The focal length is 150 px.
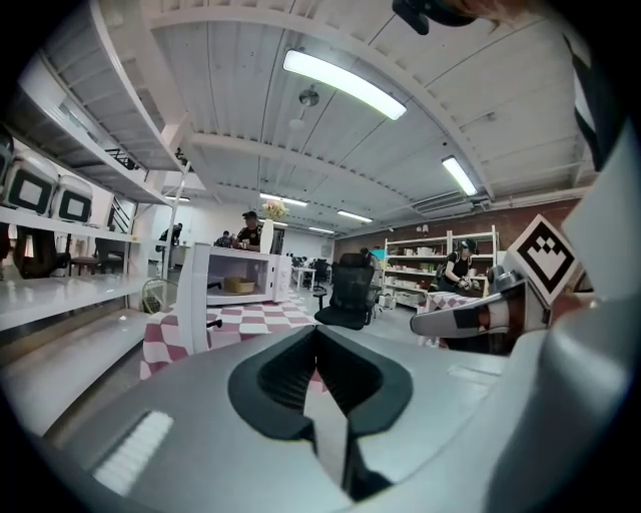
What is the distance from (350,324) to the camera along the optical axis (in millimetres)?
1322

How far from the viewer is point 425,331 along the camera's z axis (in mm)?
134

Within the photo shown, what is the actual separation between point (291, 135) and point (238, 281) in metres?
2.256

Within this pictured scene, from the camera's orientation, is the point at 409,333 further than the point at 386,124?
Yes

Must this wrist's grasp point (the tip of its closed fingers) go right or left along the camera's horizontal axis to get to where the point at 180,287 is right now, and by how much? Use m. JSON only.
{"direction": "left", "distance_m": 0.240}

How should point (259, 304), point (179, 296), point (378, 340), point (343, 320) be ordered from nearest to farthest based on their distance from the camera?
point (378, 340)
point (179, 296)
point (259, 304)
point (343, 320)

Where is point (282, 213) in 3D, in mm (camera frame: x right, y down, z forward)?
(-213, -250, 922)

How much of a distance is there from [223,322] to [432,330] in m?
0.563

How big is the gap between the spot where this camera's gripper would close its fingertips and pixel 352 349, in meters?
0.043

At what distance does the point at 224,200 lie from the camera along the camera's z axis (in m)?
3.918

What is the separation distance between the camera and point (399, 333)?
87.17 inches

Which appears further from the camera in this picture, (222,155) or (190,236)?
(190,236)

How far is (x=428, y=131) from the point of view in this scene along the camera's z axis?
145.5cm

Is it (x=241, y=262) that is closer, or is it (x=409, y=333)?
(x=241, y=262)

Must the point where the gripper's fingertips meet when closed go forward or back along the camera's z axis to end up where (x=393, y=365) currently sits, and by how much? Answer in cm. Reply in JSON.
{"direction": "back", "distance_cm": 5.8}

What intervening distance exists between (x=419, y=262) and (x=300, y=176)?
372.0 centimetres

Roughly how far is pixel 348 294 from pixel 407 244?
10.501 ft

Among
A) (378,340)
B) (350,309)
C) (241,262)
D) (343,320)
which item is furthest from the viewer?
(350,309)

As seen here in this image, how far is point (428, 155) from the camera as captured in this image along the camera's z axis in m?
1.904

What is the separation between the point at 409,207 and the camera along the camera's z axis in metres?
3.590

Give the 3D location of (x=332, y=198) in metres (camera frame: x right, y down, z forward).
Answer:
(0.432, -1.552, 4.132)

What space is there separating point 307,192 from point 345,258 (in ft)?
8.884

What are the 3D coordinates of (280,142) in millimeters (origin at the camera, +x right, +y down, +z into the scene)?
(-602, -1869, 2181)

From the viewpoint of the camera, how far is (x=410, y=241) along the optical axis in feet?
12.157

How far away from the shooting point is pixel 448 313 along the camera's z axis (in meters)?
0.115

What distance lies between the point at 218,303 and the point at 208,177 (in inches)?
154.53

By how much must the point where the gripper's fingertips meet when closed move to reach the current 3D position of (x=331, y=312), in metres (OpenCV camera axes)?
(0.151, 0.605, 1.514)
